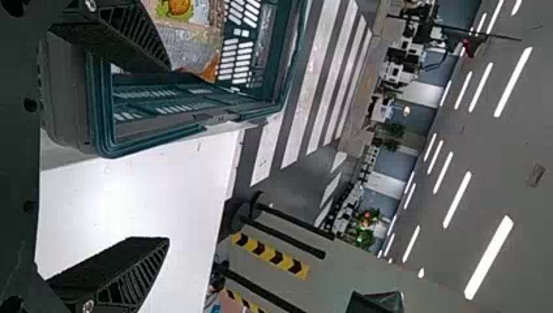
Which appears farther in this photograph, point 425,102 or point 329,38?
point 425,102

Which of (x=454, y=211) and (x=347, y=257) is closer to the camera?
(x=347, y=257)

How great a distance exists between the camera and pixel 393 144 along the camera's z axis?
14466mm

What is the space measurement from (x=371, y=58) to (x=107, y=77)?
22.493 feet

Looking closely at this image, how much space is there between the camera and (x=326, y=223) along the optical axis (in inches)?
364.15

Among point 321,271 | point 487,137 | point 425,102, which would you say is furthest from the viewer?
point 425,102

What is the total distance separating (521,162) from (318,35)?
10.429 ft

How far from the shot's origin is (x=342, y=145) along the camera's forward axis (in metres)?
6.72

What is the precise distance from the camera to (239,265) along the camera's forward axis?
2841mm

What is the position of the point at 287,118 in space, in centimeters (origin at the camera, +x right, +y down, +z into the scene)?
(11.7, -39.9, 304.0)

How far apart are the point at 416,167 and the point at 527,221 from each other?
36.139ft

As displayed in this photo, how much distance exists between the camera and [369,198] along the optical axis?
15312 millimetres

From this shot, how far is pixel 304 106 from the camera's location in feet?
11.28

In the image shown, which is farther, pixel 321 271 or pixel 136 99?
pixel 321 271

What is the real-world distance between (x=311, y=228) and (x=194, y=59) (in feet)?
8.78

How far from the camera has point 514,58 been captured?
5486 millimetres

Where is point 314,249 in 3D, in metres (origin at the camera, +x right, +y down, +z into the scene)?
(0.333, 0.823, 2.454)

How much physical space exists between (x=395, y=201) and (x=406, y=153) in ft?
8.46

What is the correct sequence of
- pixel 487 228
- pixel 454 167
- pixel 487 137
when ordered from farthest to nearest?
pixel 454 167, pixel 487 137, pixel 487 228

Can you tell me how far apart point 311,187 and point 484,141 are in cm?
346.4

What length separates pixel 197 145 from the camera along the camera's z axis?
539mm

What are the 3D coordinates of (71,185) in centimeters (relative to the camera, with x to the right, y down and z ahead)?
(-25.1, 3.7, 34.2)

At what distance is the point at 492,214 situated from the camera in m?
3.96
